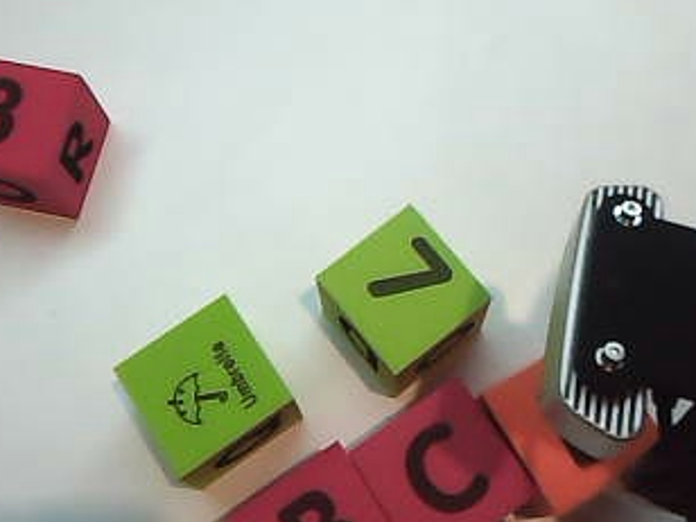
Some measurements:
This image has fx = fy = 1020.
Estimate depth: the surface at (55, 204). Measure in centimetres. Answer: About 45.6 cm from the camera.
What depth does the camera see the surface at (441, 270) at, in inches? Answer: Close to 16.0 in.
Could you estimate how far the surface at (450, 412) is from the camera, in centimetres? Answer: It's roughly 39.1 cm from the lens.
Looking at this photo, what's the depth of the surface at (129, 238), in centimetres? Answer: Looks like 46.9 cm.
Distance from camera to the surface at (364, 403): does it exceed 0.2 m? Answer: Yep
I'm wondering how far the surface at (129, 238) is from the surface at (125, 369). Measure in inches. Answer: It comes to 3.4 in.
